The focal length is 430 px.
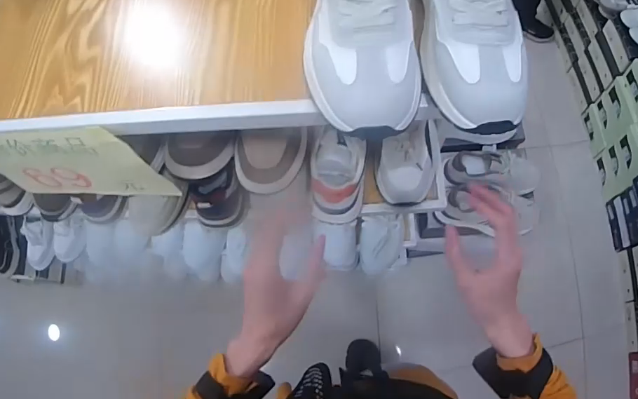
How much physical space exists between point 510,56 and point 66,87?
1.514ft

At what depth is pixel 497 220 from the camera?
1.268 feet

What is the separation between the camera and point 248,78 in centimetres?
41.1

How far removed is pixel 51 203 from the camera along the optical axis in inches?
27.69

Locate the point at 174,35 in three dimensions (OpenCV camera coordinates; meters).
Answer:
(-0.158, -0.177, 0.429)

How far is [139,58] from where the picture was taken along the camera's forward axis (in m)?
0.422

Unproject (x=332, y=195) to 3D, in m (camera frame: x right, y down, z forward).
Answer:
(0.021, -0.006, 0.676)

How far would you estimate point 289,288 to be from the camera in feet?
1.407

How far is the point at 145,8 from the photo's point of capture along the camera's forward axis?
44.3 centimetres

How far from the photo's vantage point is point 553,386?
0.382 meters

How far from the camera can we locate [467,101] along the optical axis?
335mm

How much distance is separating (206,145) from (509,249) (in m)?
0.396

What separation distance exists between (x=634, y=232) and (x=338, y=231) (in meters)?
1.139

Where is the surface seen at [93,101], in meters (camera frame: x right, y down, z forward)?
(-0.242, -0.099, 0.410)

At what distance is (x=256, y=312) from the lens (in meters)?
0.432

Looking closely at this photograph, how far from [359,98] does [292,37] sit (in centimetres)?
12.9
